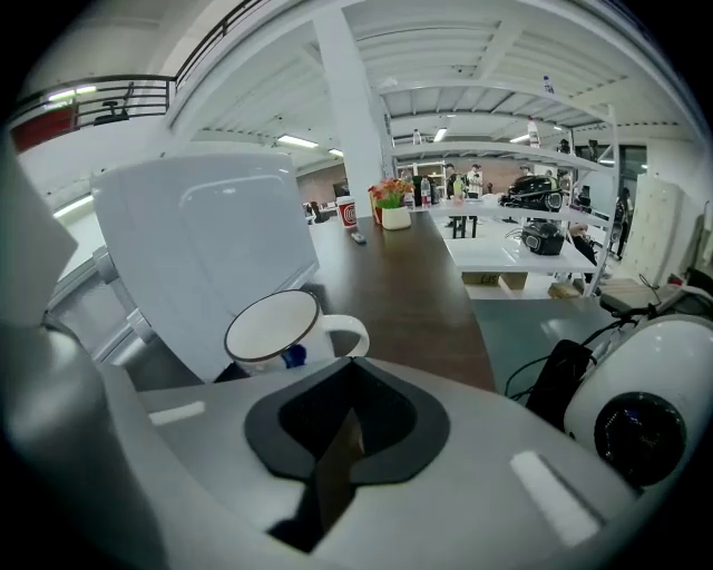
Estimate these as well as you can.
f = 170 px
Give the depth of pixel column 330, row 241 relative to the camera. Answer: About 59.4 cm
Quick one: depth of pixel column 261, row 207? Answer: About 21.2 cm
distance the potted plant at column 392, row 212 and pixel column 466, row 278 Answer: About 124.9 cm
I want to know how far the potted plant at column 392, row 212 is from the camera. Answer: About 56.3 cm
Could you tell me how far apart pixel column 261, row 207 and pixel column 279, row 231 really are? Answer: About 4.6 cm
